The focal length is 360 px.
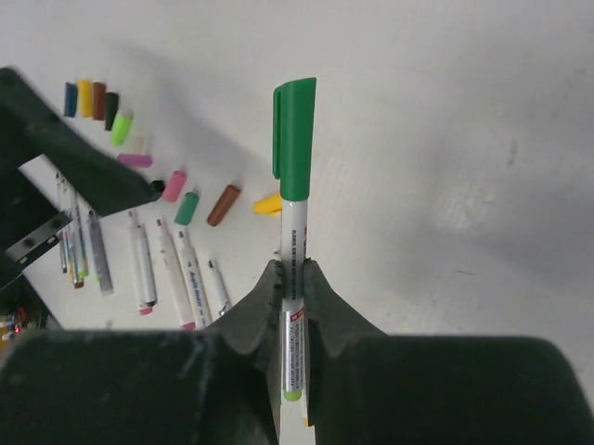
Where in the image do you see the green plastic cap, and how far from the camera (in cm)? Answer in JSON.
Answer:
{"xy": [294, 139], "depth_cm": 12.3}

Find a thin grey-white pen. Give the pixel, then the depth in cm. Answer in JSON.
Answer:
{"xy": [295, 236], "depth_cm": 13.7}

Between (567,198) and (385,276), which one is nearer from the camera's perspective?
(567,198)

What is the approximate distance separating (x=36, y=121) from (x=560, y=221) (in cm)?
28.8

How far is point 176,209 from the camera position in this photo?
0.347m

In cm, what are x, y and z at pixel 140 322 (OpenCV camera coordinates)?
(-17.4, 10.7, 39.6)

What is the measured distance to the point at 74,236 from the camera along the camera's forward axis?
1.517 feet

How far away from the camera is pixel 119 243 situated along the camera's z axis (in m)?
0.412

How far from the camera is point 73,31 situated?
1.461 ft

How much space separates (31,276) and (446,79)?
0.655 m

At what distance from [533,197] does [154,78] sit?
1.117 feet

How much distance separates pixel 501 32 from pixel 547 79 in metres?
0.034

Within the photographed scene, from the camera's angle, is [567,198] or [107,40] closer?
[567,198]

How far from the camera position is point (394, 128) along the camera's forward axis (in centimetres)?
22.1

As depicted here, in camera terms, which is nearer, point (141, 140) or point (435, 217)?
point (435, 217)

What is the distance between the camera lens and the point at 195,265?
1.094ft

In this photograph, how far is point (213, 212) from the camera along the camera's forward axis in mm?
305

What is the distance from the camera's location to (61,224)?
238 millimetres

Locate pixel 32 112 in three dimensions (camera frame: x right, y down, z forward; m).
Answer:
(-0.155, -0.066, 0.208)
